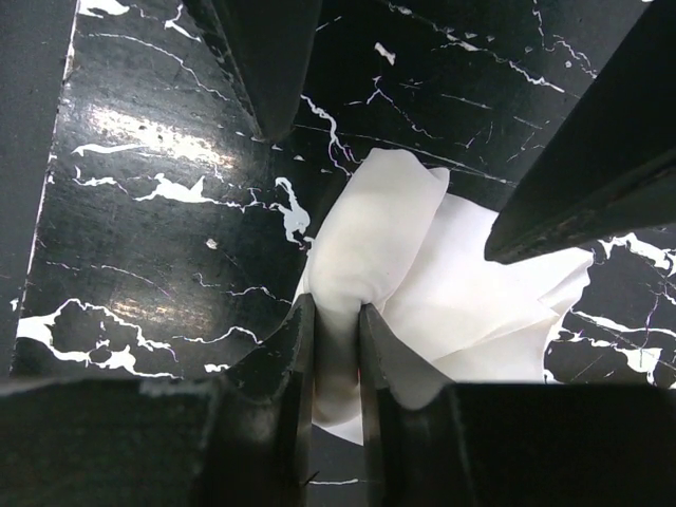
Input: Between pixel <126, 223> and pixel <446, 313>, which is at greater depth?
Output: pixel <446, 313>
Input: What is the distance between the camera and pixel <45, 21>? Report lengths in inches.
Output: 5.1
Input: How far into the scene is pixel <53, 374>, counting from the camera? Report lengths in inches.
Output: 5.7
